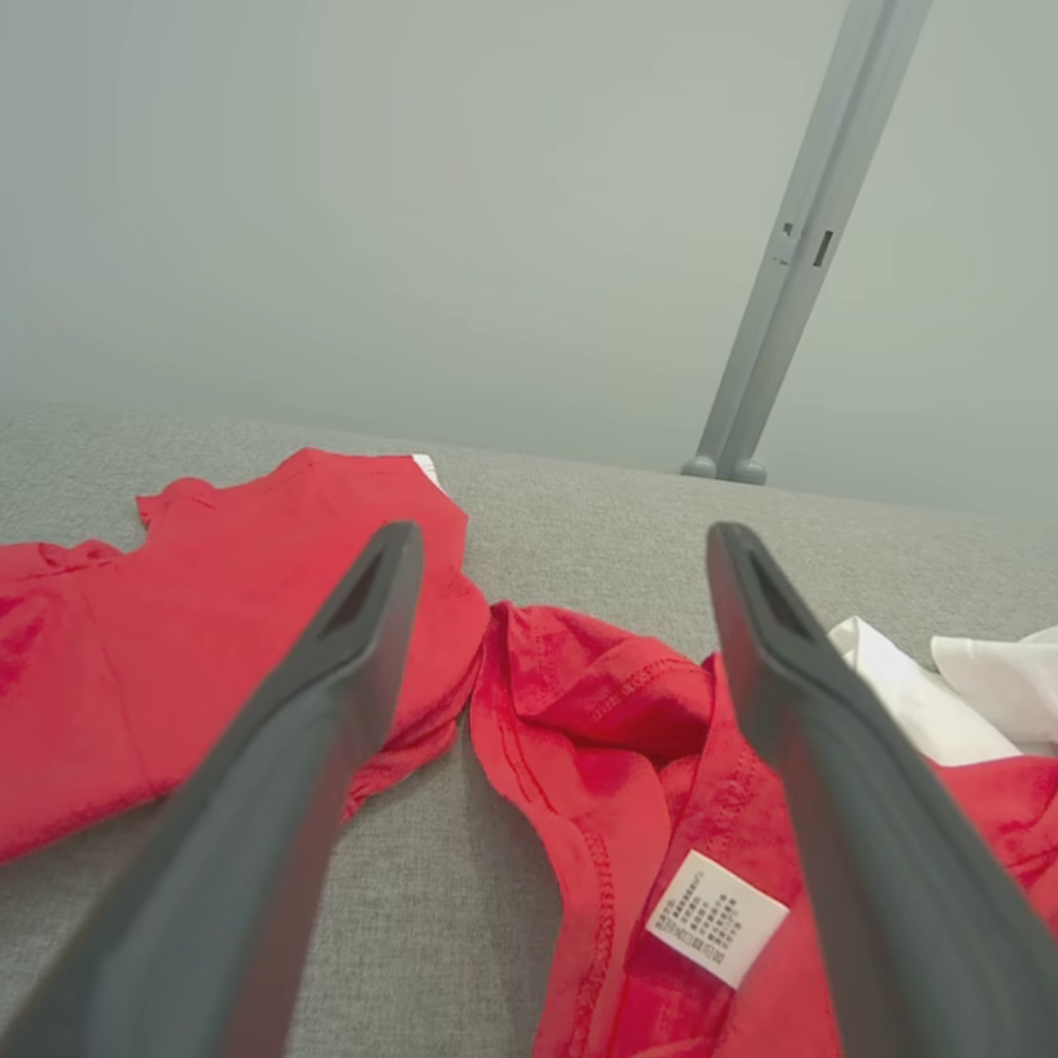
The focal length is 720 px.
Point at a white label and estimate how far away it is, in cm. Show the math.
Position in the image: (714, 920)
Endpoints: (667, 889), (761, 948)
Span in the image = √((761 − 667)² + (948 − 889)²) = 111 px
Real span ≈ 3.1 cm
Distance = focal length × real span ÷ span in the image = 720 × 3.1 ÷ 111 = 20.1 cm
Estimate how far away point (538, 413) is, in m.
0.783
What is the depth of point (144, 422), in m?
0.446
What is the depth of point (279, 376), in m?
0.739
